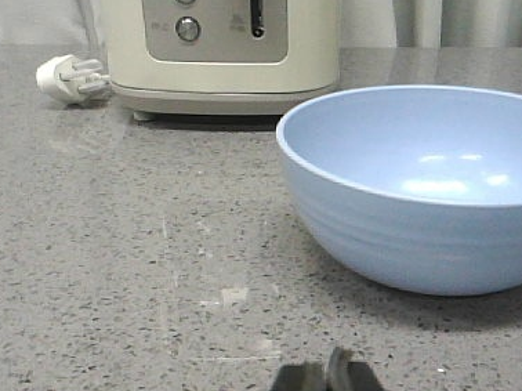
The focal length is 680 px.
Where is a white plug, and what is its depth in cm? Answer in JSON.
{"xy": [72, 79], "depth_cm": 46.0}
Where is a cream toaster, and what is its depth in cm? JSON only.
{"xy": [221, 26], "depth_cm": 39.6}
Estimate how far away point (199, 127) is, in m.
0.440
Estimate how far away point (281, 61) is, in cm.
40.9
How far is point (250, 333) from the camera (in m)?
0.243
